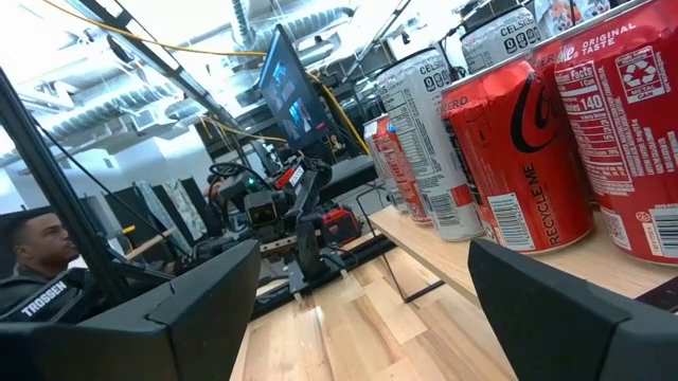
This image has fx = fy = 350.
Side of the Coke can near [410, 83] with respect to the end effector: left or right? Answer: Right
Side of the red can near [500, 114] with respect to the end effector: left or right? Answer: Right
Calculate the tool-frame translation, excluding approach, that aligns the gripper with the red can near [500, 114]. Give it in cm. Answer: Right by 8.3 cm, up by 2.9 cm
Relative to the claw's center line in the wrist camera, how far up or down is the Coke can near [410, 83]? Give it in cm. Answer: Up by 4.2 cm
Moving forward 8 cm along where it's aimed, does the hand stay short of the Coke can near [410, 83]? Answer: Yes
